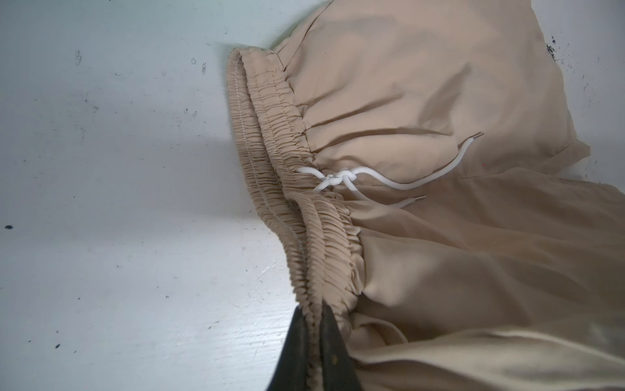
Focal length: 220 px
Query: What's the z-distance of the spot at pixel column 268, row 294 from the camera? A rough figure will do. Reply in plain English.
Result: Its depth is about 0.21 m.
Query: Given the spot at pixel column 459, row 201 and the spot at pixel column 262, row 337, return the one closer to the camera. Reply in plain English.
Result: The closer one is the spot at pixel column 262, row 337.
Query: what depth is the spot at pixel column 244, row 74 at
A rough figure will do. Reply in plain English.
Result: I'd say 0.22 m.
Query: i need the depth for the spot at pixel column 373, row 31
A rough figure will do. Reply in plain English.
Result: Approximately 0.27 m.
Query: Tell me the distance between the spot at pixel column 220, row 225 and the spot at pixel column 244, row 74. A rough figure will do. Reply in plain English.
Result: 0.14 m
Query: I need the actual distance from the spot at pixel column 262, row 337 to the spot at pixel column 459, row 201, not the on-screen one. A rough figure will do. Reply in plain English.
Result: Looks like 0.26 m.
Query: Q: distance between the spot at pixel column 120, row 217 and the spot at pixel column 373, row 31? A rough figure will do. Reply in plain English.
Result: I get 0.32 m.
